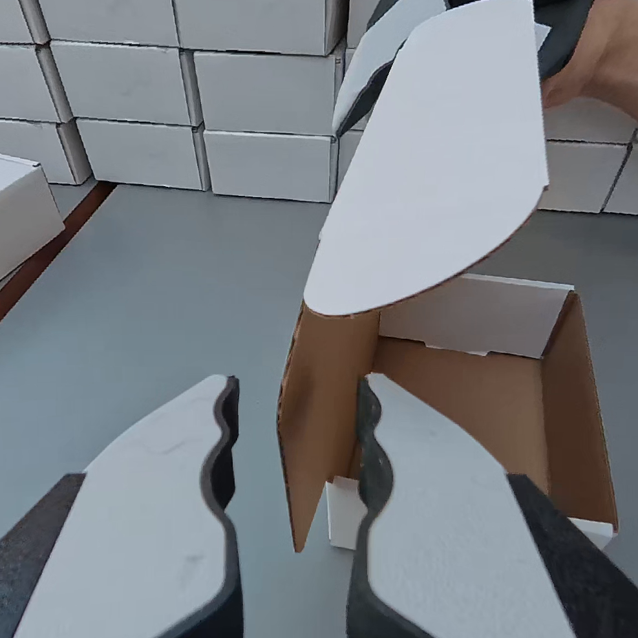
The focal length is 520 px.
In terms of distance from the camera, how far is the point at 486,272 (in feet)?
1.319

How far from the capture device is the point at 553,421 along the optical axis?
0.273m

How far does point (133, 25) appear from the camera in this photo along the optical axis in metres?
0.421

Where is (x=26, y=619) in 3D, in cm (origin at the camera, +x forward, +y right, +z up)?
(5.9, -3.8, -3.9)

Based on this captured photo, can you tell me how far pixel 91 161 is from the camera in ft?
1.627

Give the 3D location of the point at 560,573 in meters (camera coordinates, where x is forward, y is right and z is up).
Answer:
(0.070, 0.034, -0.037)

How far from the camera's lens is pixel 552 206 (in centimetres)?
46.5

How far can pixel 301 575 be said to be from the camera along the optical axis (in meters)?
0.217

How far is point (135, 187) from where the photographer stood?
0.504m

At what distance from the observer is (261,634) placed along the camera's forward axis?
197mm

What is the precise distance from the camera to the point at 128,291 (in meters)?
0.383
